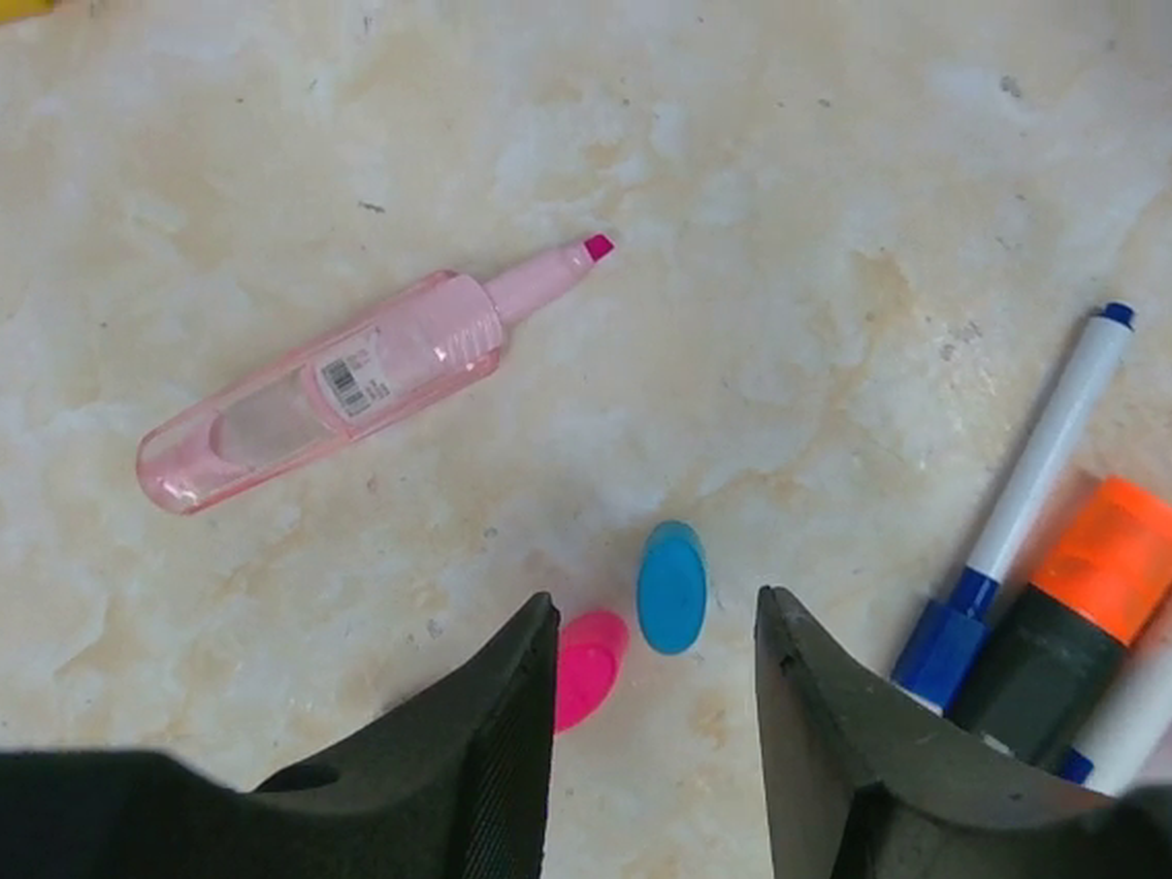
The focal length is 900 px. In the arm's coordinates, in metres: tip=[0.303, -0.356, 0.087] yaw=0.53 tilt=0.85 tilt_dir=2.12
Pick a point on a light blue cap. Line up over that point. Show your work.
Light blue cap: at (675, 576)
Spot straight below the gripper: (668, 580)
Offset right in the image ≈ 0.002 m
Offset up in the image ≈ 0.001 m
Image right, in the arm's axes = (cos(yaw), sin(yaw)) = (cos(0.53), sin(0.53)) = (0.863, 0.506)
Image up, in the arm's axes = (-sin(yaw), cos(yaw)) = (-0.506, 0.863)
Move = offset right × image right + offset up × image up = 0.002 × (0.863, 0.506) + 0.001 × (-0.506, 0.863) = (0.001, 0.002) m
New position = tip + move = (0.303, -0.356) + (0.001, 0.002) = (0.304, -0.354) m
Distance to move = √(0.001² + 0.002²) = 0.002 m
Lined up before moving (within 0.02 m)? 0.002 < 0.02, so yes
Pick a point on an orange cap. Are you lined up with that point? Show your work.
Orange cap: at (1113, 566)
Spot straight below the gripper: (668, 580)
Offset right in the image ≈ 0.101 m
Offset up in the image ≈ 0.002 m
Image right, in the arm's axes = (cos(yaw), sin(yaw)) = (cos(0.53), sin(0.53)) = (0.863, 0.506)
Image up, in the arm's axes = (-sin(yaw), cos(yaw)) = (-0.506, 0.863)
Move = offset right × image right + offset up × image up = 0.101 × (0.863, 0.506) + 0.002 × (-0.506, 0.863) = (0.086, 0.053) m
New position = tip + move = (0.303, -0.356) + (0.086, 0.053) = (0.389, -0.303) m
Distance to move = √(0.086² + 0.053²) = 0.101 m
Lined up (within 0.02 m)? 0.101 ≥ 0.02, so no
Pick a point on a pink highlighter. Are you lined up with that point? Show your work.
Pink highlighter: at (419, 345)
Spot straight below the gripper: (668, 580)
Offset right in the image ≈ -0.058 m
Offset up in the image ≈ 0.054 m
Image right, in the arm's axes = (cos(yaw), sin(yaw)) = (cos(0.53), sin(0.53)) = (0.863, 0.506)
Image up, in the arm's axes = (-sin(yaw), cos(yaw)) = (-0.506, 0.863)
Move = offset right × image right + offset up × image up = -0.058 × (0.863, 0.506) + 0.054 × (-0.506, 0.863) = (-0.077, 0.017) m
New position = tip + move = (0.303, -0.356) + (-0.077, 0.017) = (0.226, -0.339) m
Distance to move = √((-0.077)² + 0.017²) = 0.079 m
Lined up (within 0.02 m)? 0.079 ≥ 0.02, so no
